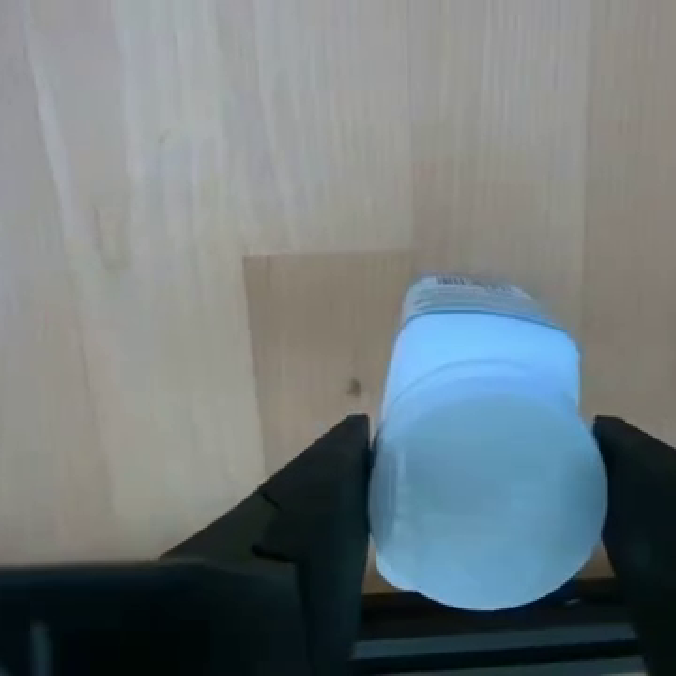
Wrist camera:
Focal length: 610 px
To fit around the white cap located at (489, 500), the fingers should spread 4 cm.
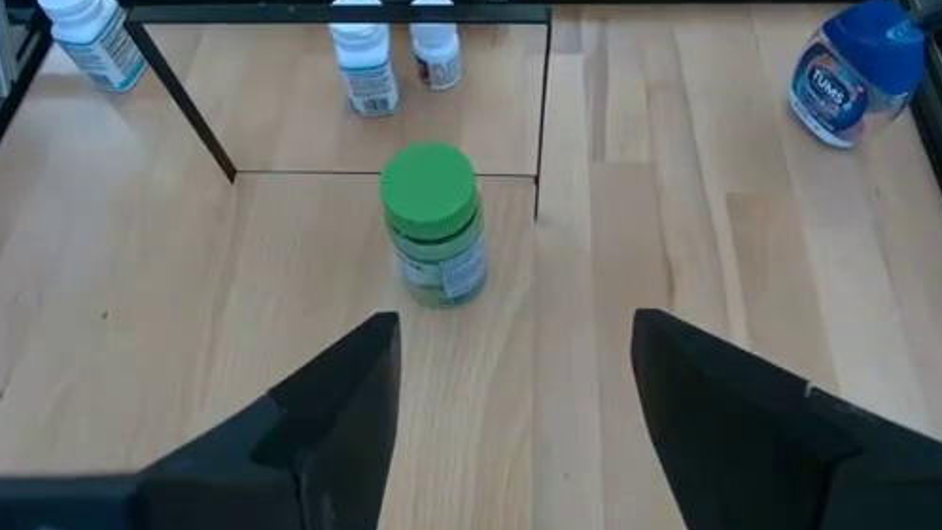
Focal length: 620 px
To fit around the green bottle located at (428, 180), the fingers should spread 4 cm.
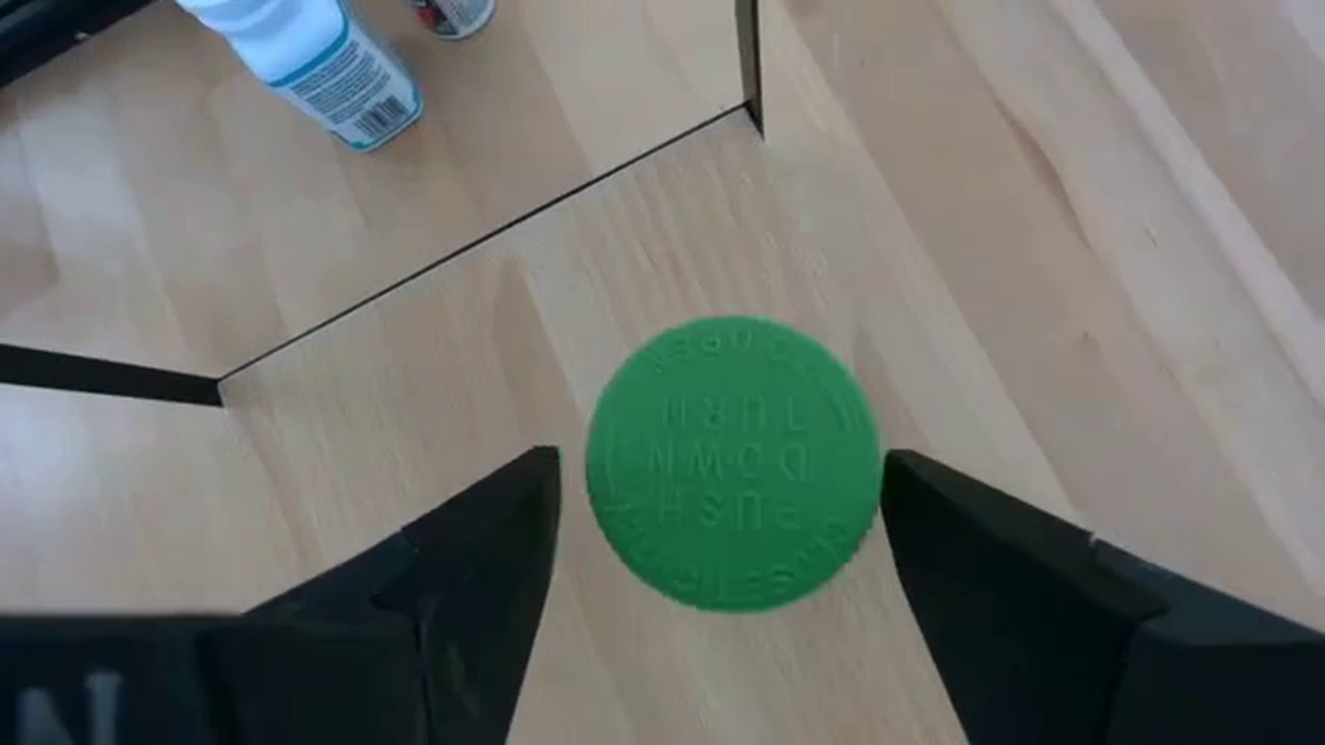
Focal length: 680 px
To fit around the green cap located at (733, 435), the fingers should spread 4 cm.
